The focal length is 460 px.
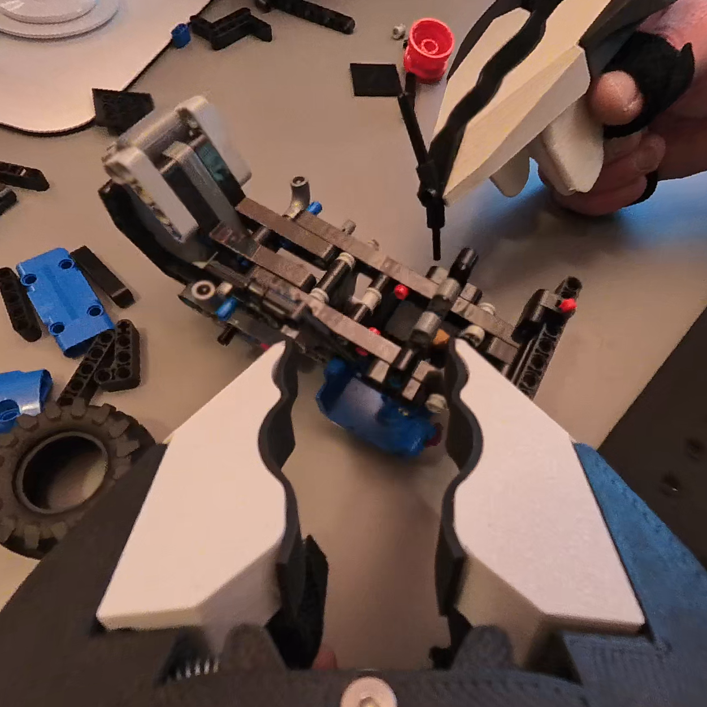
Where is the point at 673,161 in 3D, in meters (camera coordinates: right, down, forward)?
(0.167, -0.098, 0.240)

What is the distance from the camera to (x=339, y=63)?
337mm

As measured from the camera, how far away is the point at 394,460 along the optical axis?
188 millimetres

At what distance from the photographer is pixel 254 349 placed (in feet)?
0.704

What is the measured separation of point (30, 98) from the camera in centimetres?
29.1

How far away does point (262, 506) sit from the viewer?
7.7 cm

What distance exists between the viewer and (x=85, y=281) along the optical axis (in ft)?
0.719

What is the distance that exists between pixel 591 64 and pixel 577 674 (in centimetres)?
18.9

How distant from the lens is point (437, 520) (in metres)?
0.176

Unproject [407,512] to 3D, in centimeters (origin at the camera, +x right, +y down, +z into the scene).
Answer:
(2.2, 6.5, 17.7)

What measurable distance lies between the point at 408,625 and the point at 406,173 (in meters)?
0.242

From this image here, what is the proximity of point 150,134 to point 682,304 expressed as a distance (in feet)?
0.858

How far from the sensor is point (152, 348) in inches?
8.33

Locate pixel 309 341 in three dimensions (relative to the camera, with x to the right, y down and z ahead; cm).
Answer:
(-1.5, -0.3, 16.5)

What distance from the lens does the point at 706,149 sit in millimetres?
233
